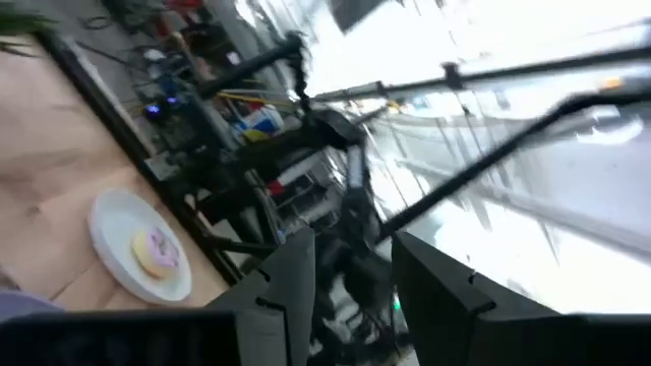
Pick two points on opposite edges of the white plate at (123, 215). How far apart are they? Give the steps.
Physical size ~ 15.8 cm
Edges: (98, 196), (179, 300)
Apparent size = sqrt((179 - 98)**2 + (300 - 196)**2) = 132 px
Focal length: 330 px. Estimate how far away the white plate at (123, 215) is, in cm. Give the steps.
Distance from the camera = focal length * physical size / apparent size = 330 * 15.8 / 132 = 39.5 cm
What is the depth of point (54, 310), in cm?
24.1
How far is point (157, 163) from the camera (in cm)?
55.6
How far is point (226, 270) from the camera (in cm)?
59.0
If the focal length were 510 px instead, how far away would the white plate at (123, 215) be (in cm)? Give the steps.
Distance from the camera = focal length * physical size / apparent size = 510 * 15.8 / 132 = 61.0 cm
